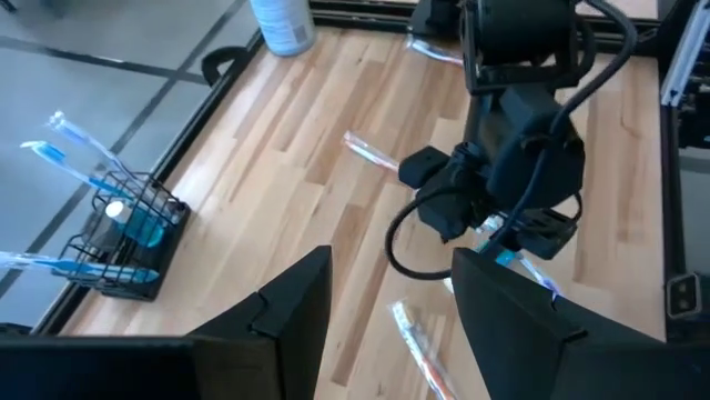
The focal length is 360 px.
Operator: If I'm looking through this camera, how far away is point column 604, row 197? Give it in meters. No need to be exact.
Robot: 0.49 m
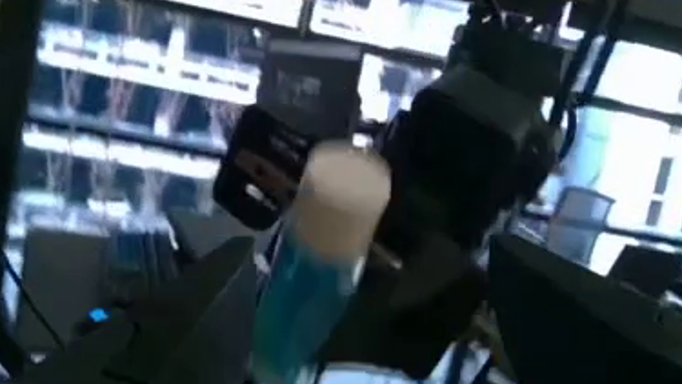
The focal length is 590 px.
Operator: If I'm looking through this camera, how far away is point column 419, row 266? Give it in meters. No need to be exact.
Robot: 0.23 m
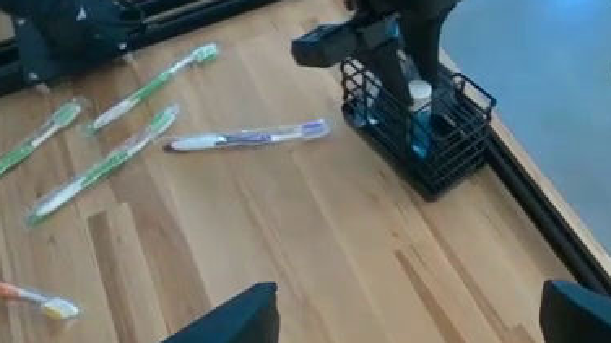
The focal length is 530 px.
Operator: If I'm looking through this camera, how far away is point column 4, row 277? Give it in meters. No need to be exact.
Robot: 0.55 m
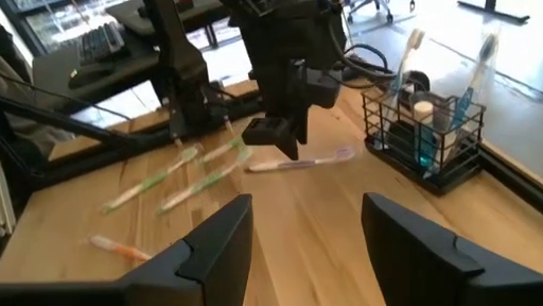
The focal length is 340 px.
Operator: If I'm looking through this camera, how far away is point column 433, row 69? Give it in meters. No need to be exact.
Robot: 2.42 m
